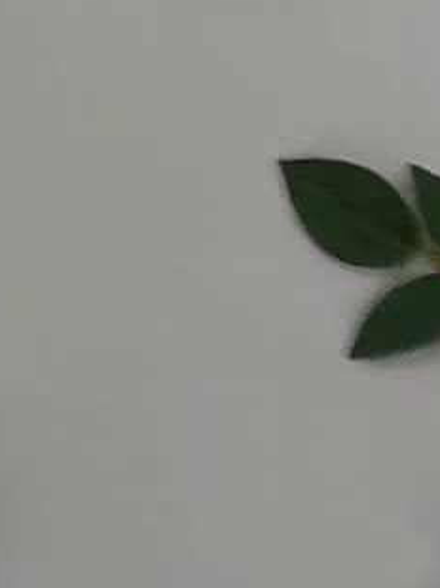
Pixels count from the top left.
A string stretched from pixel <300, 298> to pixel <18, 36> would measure 8 in.
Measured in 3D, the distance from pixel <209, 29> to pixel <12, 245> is 6 in.
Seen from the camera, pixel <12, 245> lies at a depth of 14 in.
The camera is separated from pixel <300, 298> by 13 in.
